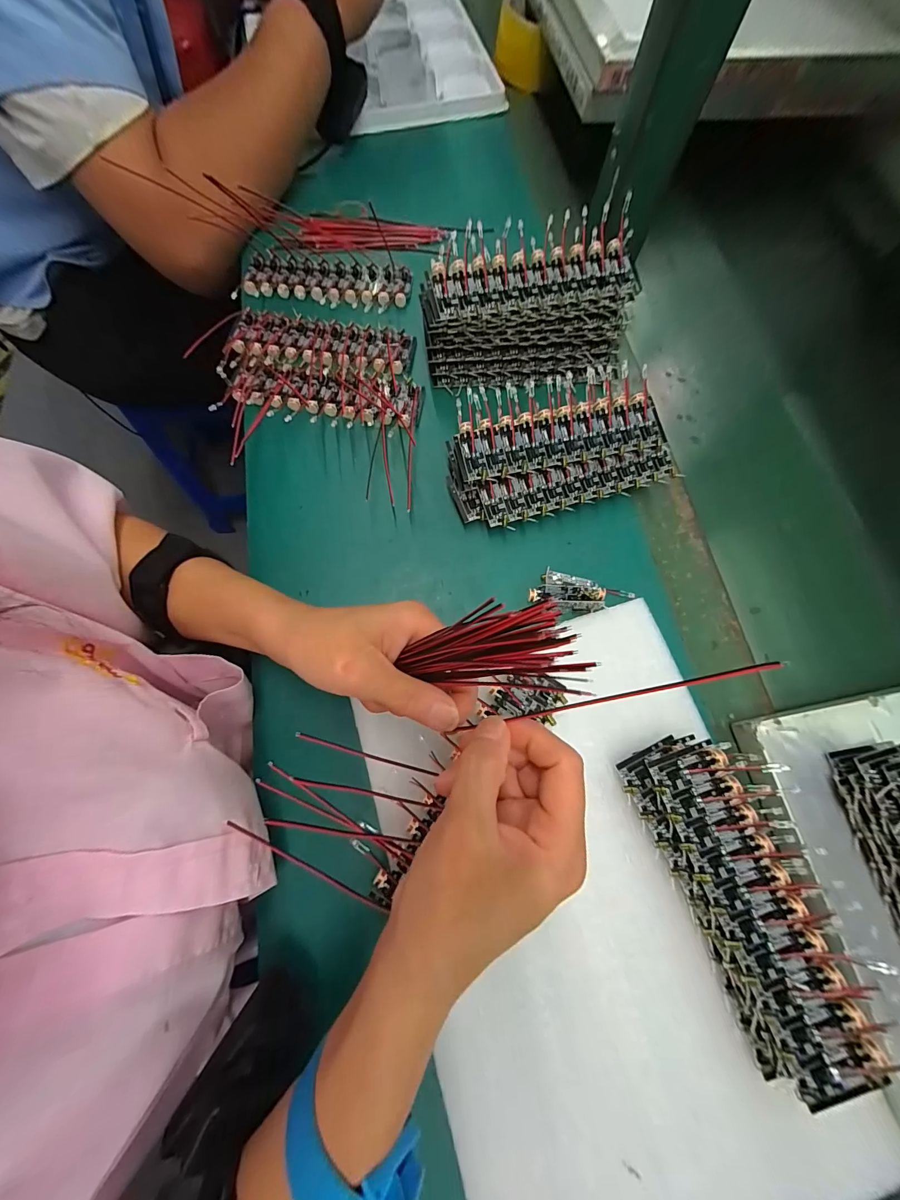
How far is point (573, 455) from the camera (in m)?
0.284
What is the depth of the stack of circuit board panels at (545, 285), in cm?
31.8
